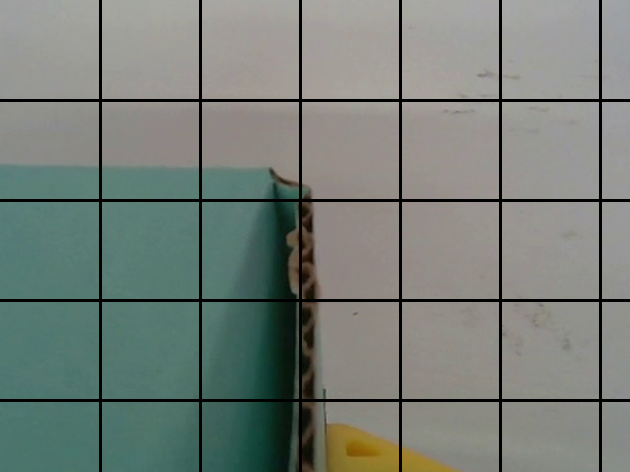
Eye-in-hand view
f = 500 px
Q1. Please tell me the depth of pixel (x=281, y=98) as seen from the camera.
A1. about 281 mm

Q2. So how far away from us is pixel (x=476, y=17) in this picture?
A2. about 296 mm

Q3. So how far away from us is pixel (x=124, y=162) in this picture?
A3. about 270 mm

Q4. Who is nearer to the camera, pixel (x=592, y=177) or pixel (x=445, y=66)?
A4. pixel (x=592, y=177)

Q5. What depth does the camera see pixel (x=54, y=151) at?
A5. about 278 mm

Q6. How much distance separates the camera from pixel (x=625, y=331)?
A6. about 208 mm

